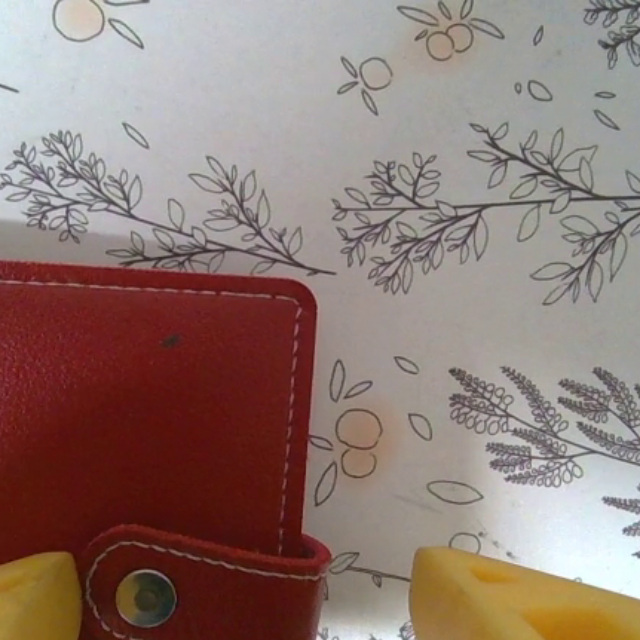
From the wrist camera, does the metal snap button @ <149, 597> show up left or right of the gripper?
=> Left
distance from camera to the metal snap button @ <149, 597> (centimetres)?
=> Approx. 8.4 centimeters
